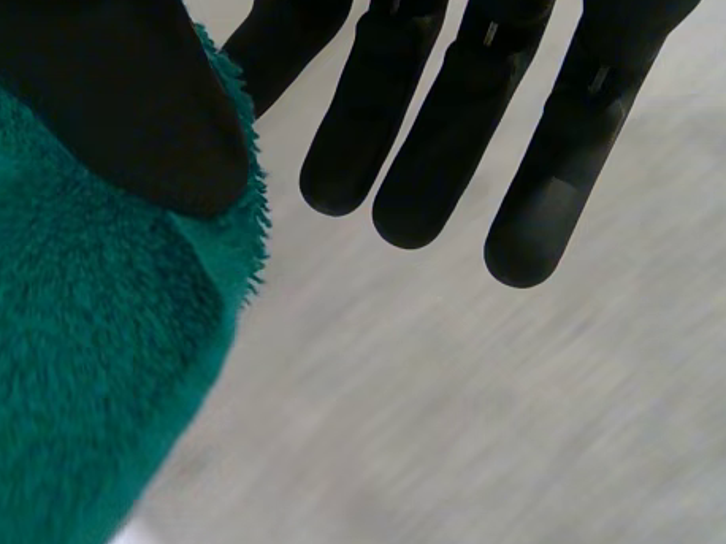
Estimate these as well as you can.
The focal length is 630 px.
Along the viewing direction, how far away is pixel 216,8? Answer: Approximately 550 mm
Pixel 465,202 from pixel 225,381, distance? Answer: Approximately 244 mm
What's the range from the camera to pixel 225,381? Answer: Approximately 508 mm
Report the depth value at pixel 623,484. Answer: Approximately 480 mm
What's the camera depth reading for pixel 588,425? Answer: Approximately 487 mm
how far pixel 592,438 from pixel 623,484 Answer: Approximately 40 mm
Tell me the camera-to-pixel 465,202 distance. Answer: Approximately 515 mm
